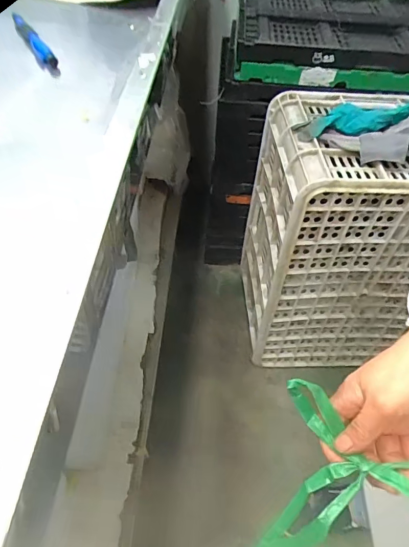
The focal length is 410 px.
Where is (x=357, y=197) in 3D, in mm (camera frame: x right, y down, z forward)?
(255, -126, 673)

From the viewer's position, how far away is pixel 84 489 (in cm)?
66.8

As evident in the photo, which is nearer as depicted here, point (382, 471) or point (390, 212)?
point (382, 471)

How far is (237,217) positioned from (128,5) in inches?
29.70

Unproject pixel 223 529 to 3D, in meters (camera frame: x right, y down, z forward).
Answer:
(0.037, 0.508, 0.799)

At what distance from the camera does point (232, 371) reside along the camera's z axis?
42.64 inches

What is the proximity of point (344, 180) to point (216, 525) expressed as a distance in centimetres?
69.7

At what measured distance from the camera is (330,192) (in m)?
0.657

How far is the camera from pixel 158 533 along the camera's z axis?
2.521 feet

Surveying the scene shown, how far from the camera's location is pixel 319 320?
968 millimetres

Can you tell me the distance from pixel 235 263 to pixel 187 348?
0.336 metres

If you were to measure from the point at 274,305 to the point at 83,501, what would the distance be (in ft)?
1.714

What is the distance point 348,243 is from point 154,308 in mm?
444

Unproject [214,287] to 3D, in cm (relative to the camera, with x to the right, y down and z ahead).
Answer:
(3.2, 4.5, 128.6)

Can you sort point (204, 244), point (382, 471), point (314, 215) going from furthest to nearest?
point (204, 244), point (314, 215), point (382, 471)

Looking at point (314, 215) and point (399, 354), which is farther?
point (314, 215)

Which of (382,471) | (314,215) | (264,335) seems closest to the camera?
(382,471)

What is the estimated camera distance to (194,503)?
81.8 cm

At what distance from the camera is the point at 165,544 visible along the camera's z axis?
760 millimetres

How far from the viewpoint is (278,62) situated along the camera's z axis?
0.839 meters

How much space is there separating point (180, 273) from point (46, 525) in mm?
774

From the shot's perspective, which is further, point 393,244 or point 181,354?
point 181,354

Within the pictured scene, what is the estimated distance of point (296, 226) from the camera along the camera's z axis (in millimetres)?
721
